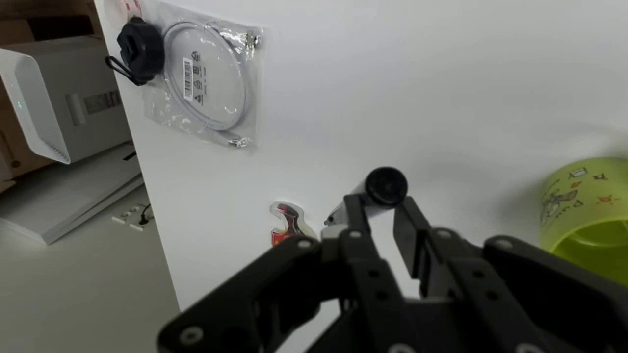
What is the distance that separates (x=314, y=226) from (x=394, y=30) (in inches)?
10.04

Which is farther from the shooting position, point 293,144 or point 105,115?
point 105,115

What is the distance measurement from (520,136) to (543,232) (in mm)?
92

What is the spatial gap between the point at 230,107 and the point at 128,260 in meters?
1.131

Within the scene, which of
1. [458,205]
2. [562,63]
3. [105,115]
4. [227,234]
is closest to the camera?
[562,63]

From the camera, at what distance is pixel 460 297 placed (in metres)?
0.093

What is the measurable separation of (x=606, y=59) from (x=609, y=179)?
0.294ft

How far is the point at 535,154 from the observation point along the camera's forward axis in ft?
1.021

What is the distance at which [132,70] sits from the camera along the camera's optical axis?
17.38 inches

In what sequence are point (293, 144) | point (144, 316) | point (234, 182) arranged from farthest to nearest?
point (144, 316), point (234, 182), point (293, 144)

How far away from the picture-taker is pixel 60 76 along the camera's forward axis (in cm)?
110.7

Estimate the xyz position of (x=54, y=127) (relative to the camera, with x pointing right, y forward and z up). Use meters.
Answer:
(-0.841, 1.151, 0.164)

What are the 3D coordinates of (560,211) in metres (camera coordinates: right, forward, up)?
(0.170, 0.252, -0.023)

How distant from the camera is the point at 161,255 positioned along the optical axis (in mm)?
1344

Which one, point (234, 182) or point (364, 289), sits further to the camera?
point (234, 182)

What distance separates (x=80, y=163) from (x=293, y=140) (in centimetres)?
177.3

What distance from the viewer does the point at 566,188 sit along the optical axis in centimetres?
27.2

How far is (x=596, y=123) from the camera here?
0.924ft

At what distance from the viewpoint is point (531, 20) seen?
0.272 metres

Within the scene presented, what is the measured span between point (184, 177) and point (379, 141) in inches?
12.60

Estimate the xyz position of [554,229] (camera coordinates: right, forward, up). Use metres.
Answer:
(0.158, 0.241, -0.034)

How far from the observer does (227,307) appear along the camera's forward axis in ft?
0.298

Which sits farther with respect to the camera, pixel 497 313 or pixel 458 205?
pixel 458 205
